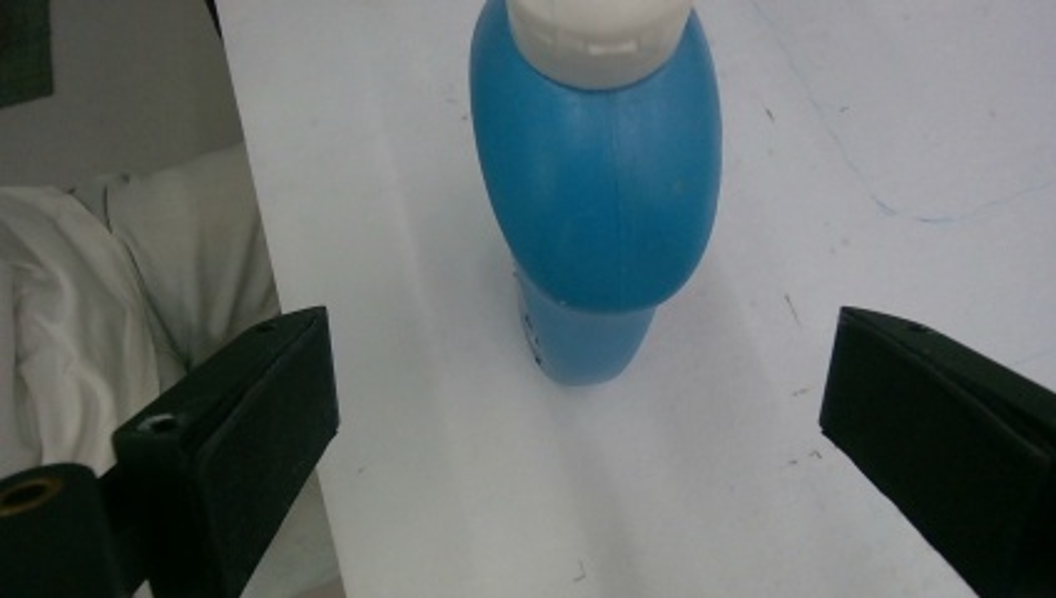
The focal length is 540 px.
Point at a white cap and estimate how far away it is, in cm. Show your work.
Location: (596, 43)
Endpoints: (519, 44), (676, 44)
Span in the image = 676 - 519 = 157 px
Real span ≈ 2.7 cm
Distance from the camera = focal length * real span / span in the image = 540 * 2.7 / 157 = 9.3 cm
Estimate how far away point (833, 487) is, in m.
0.238
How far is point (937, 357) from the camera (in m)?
0.074
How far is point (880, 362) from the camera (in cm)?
8.2
